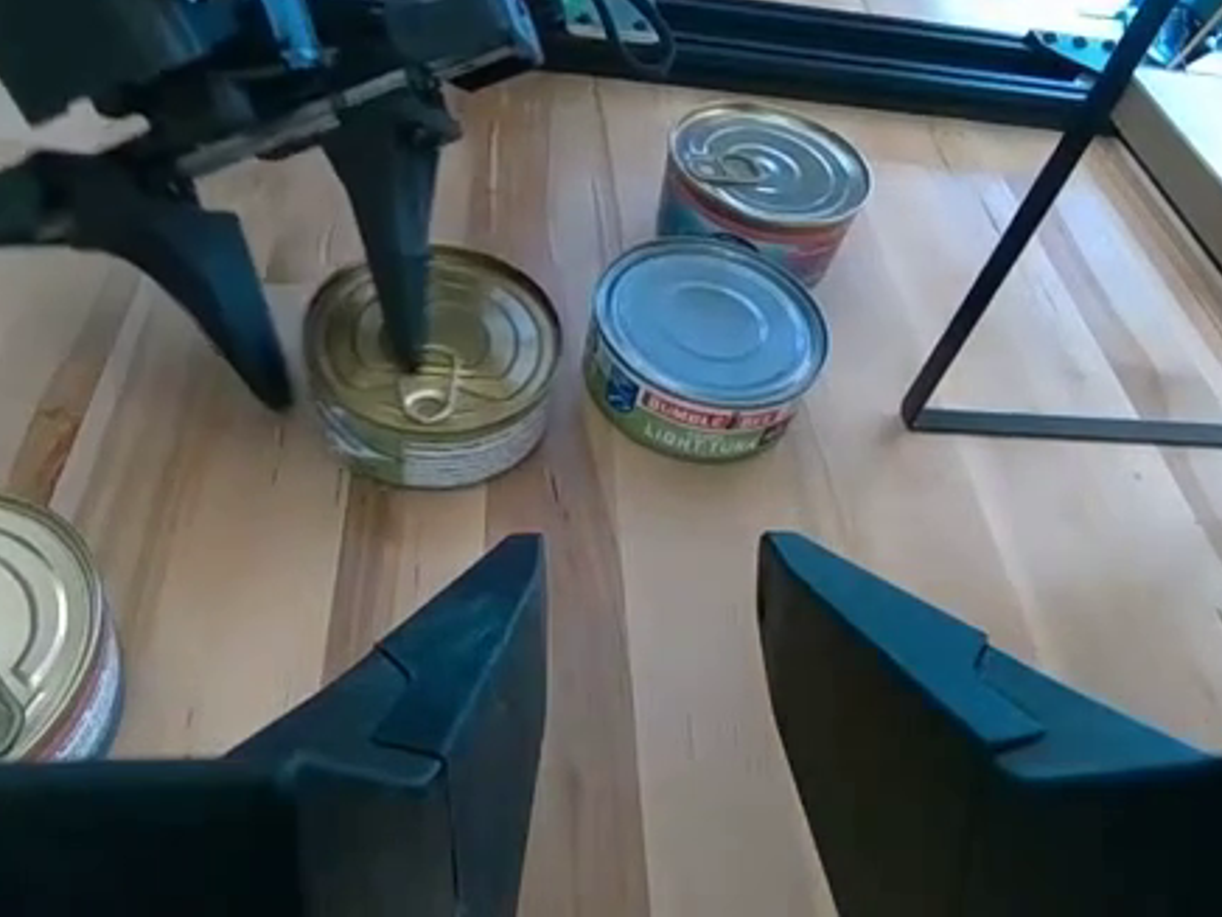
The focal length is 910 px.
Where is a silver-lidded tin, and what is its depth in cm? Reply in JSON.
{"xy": [766, 178], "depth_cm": 37.2}
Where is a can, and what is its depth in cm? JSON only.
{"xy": [435, 427], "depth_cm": 28.0}
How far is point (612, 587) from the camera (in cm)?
28.3
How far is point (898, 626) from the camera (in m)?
0.079
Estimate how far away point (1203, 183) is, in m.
0.213
